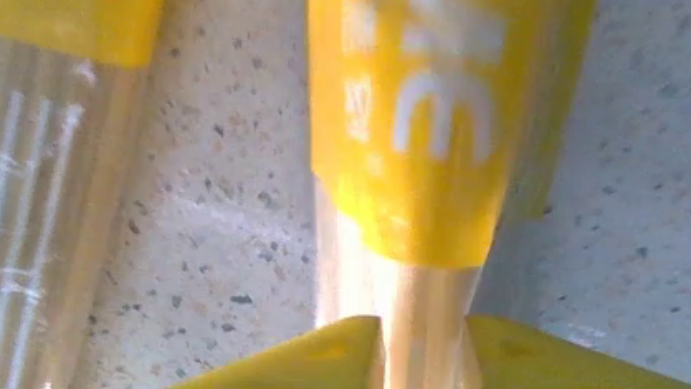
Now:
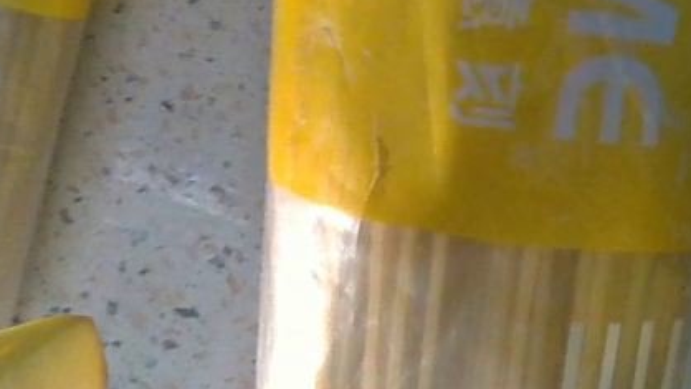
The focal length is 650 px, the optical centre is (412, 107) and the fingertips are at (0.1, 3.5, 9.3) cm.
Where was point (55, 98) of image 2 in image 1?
[127, 129]
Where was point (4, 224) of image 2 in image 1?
[87, 238]
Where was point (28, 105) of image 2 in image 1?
[108, 136]
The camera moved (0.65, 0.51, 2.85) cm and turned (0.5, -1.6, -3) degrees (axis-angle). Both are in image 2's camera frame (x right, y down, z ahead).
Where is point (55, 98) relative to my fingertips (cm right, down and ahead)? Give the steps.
In image 1: (127, 129)
Lens distortion: small
Corrected for the turn = (127, 129) rotated by (-0.5, 1.6, 3) degrees = (147, 120)
Disparity in x = 147 − 55 = 92 px
Pixels from centre = 147 − 412 = -265 px
Depth = (focal length × move right − pixels from centre × move ahead) ÷ disparity = (650 × 0.65 − (-265) × 2.85) ÷ 92 = (422.5 − (-755.25)) ÷ 92 = 1177.75 ÷ 92 = 12.8 cm
Right of the camera = (x − centre x) × depth ÷ focal length = (55 − 412) × 12.8 ÷ 650 = -7.0 cm
Down from the camera = (y − centre y) × depth ÷ focal length = (98 − 107) × 12.8 ÷ 650 = -0.2 cm
From the fingertips = (right, down, depth) − fingertips = (-7.0, -0.2, 12.8) − (0.1, 3.5, 9.3) = (-7.1, -3.7, 3.5) cm
Would the fingertips close on that exact spot? no
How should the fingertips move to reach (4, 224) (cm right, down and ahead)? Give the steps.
In image 1: (87, 238)
Lens distortion: small
Corrected for the turn = (87, 238) rotated by (-0.5, 1.6, 3) degrees = (102, 226)
Disparity in x = 102 − 4 = 98 px
Pixels from centre = 102 − 412 = -310 px
Depth = (focal length × move right − pixels from centre × move ahead) ÷ disparity = (650 × 0.65 − (-310) × 2.85) ÷ 98 = (422.5 − (-883.5)) ÷ 98 = 1306 ÷ 98 = 13.3 cm
Right of the camera = (x − centre x) × depth ÷ focal length = (4 − 412) × 13.3 ÷ 650 = -8.3 cm
Down from the camera = (y − centre y) × depth ÷ focal length = (224 − 107) × 13.3 ÷ 650 = 2.4 cm
From the fingertips = (right, down, depth) − fingertips = (-8.3, 2.4, 13.3) − (0.1, 3.5, 9.3) = (-8.4, -1.1, 4.0) cm
Would the fingertips close on that exact spot? no
